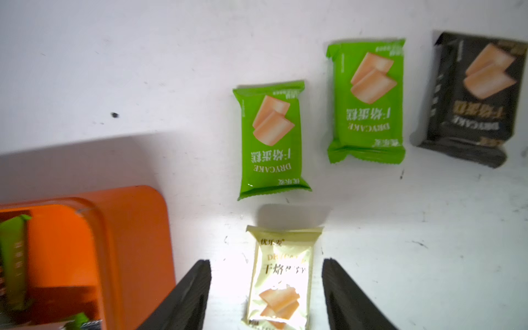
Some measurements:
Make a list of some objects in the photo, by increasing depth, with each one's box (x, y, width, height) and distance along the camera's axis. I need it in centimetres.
- orange plastic bin: [0, 186, 175, 144], 10.2 cm
- green snack packet: [326, 40, 79, 124], 12.7 cm
- beige snack packet: [243, 226, 80, 104], 13.1 cm
- green snack packet: [233, 81, 79, 119], 13.2 cm

